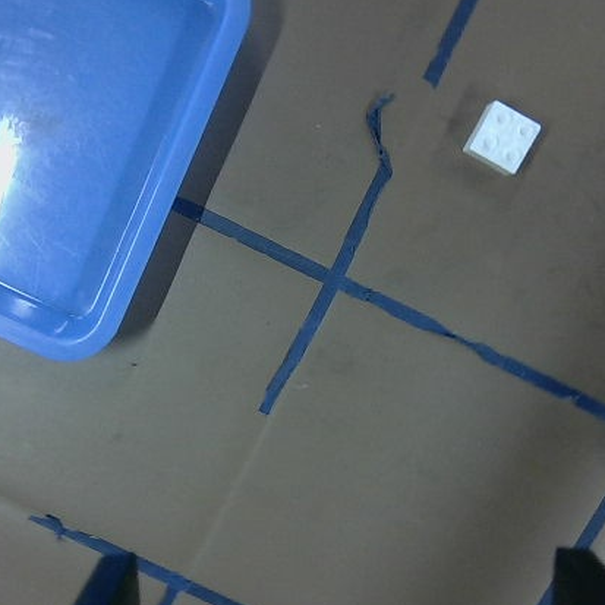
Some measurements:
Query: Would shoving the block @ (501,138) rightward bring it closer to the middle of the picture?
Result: No
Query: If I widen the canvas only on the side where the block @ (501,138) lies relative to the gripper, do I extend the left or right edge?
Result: Right
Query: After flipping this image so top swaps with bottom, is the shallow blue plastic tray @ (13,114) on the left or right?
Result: Left
